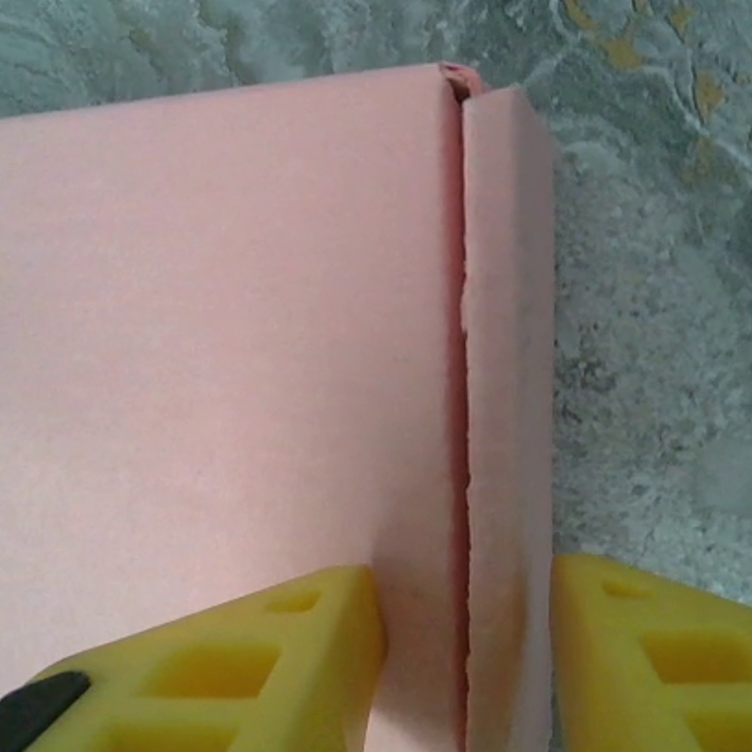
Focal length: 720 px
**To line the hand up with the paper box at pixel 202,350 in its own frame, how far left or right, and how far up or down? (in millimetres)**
left: 35 mm, up: 26 mm

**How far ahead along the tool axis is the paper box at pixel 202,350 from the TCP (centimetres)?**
1.8 cm

